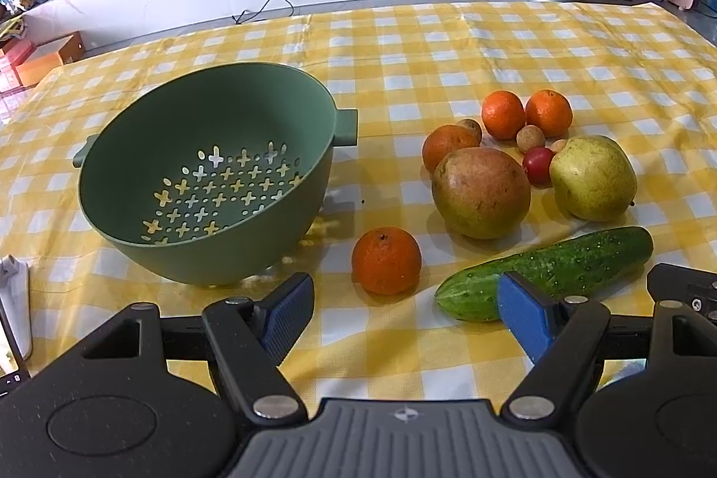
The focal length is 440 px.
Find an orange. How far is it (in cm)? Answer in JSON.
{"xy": [385, 257], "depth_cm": 26.8}
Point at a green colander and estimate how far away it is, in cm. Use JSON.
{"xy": [206, 180], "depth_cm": 36.2}
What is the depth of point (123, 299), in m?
0.27
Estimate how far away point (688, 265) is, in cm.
28.6
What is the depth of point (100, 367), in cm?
6.0
